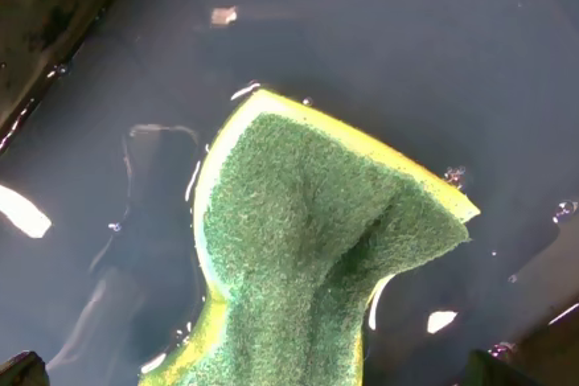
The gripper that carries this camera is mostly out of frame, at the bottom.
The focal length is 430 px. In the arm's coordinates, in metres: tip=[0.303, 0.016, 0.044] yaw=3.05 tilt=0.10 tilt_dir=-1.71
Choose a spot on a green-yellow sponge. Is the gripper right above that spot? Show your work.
Green-yellow sponge: at (308, 275)
Where the gripper would land: (249, 317)
Gap right in the image ≈ 0.016 m
Gap up in the image ≈ 0.013 m
Image right, in the arm's axes = (cos(yaw), sin(yaw)) = (cos(3.05), sin(3.05)) = (-0.996, 0.091)
Image up, in the arm's axes = (-sin(yaw), cos(yaw)) = (-0.091, -0.996)
Move = gap right × image right + gap up × image up = 0.016 × (-0.996, 0.091) + 0.013 × (-0.091, -0.996) = (-0.017, -0.011) m
Goal = tip + move = (0.303, 0.016) + (-0.017, -0.011) = (0.286, 0.005) m
Length of the move = √((-0.017)² + (-0.011)²) = 0.02025 m
Lined up (within 0.02 m)? 0.02025 ≥ 0.02, so no
